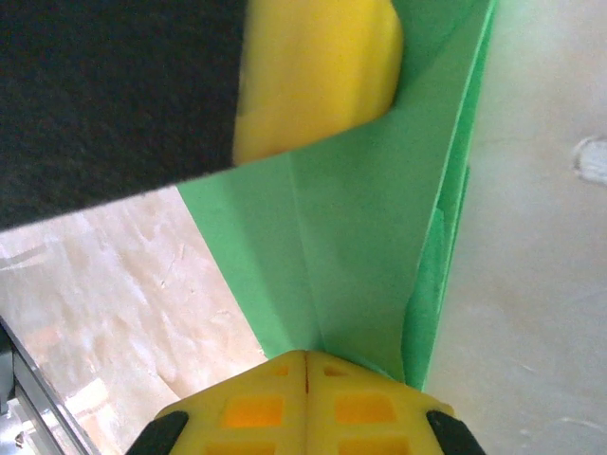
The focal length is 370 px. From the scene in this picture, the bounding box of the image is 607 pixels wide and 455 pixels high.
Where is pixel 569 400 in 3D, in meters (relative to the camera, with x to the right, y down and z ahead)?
(0.044, 0.028, 0.062)

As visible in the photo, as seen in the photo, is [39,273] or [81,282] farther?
[39,273]

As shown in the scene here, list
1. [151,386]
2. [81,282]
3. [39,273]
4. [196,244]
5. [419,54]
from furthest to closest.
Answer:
[39,273] > [81,282] > [151,386] > [196,244] > [419,54]

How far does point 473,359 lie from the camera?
0.230 ft

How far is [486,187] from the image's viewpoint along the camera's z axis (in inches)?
2.54

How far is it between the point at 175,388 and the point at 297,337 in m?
0.070

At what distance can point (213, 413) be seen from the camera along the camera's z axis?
6.4 centimetres

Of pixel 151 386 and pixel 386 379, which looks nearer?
pixel 386 379

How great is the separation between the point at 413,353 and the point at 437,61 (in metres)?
0.056

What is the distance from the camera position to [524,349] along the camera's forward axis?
65 millimetres

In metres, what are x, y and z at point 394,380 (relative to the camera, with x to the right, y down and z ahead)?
(0.018, 0.030, 0.075)

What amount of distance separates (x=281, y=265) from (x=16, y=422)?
307 mm

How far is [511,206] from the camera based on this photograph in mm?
62

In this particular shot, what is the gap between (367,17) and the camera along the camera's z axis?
0.053 metres

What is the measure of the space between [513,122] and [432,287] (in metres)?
0.032

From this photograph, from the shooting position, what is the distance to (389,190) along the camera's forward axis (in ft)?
0.237

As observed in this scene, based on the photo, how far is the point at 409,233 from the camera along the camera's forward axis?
72 millimetres
